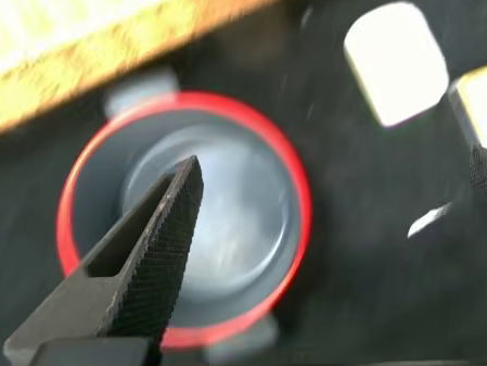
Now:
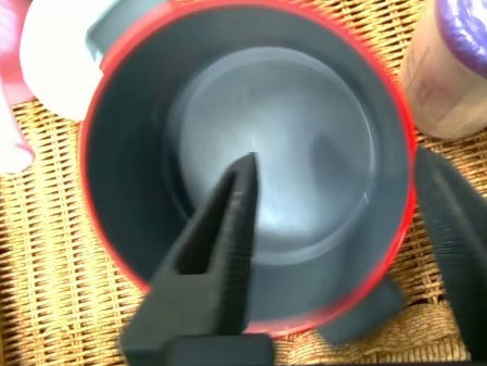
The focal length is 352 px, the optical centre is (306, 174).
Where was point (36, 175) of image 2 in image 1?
out of view
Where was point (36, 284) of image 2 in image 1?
out of view
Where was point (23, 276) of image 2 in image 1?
out of view
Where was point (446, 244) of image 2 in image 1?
on the gripper
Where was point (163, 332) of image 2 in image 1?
on the gripper
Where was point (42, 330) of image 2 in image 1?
out of view
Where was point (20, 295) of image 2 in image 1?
out of view
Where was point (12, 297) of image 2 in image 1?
out of view
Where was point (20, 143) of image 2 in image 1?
out of view
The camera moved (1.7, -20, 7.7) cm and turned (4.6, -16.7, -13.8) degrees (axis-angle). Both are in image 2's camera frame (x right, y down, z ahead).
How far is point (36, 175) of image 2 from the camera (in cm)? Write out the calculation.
Same point in image 1: out of view, so can't triangulate
Estimated depth ≈ 25.6 cm
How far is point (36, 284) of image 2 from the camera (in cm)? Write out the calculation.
Same point in image 1: out of view, so can't triangulate
Estimated depth ≈ 24.8 cm
